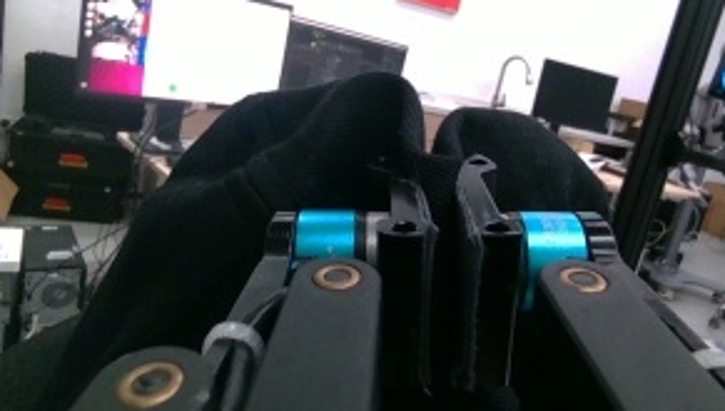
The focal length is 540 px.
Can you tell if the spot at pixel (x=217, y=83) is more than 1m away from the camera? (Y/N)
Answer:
Y.
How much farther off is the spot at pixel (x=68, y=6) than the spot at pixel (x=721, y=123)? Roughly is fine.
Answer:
About 1.2m.
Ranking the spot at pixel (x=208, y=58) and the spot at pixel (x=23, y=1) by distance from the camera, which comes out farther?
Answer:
The spot at pixel (x=23, y=1).
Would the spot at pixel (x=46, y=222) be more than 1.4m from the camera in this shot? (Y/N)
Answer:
Y.
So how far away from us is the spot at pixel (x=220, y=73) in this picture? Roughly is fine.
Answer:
About 1.7m.
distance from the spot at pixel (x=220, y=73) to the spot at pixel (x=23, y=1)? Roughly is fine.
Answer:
About 1.4m.
